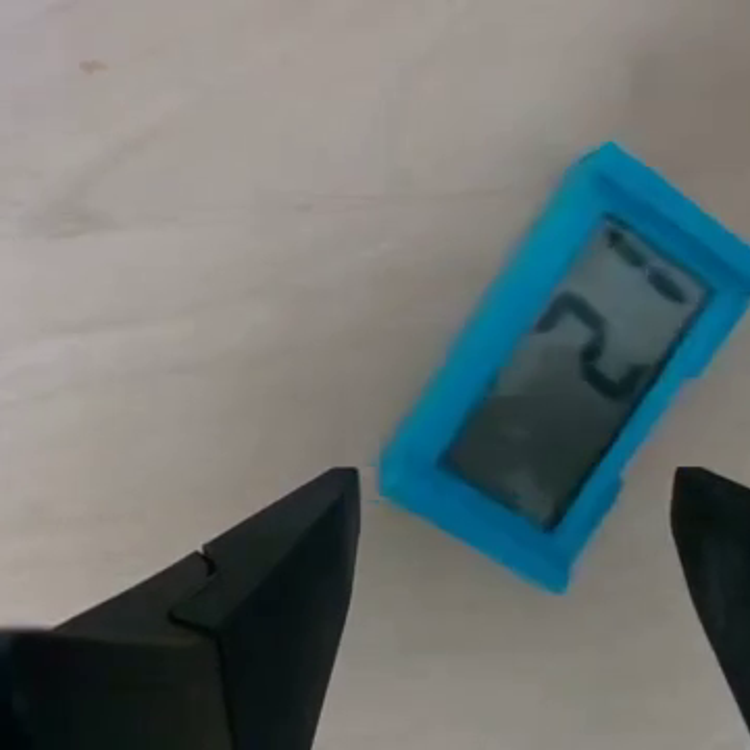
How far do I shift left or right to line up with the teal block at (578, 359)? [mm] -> Approximately 10 mm to the right.
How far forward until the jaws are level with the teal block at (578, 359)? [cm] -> 1.1 cm from the fingertips.
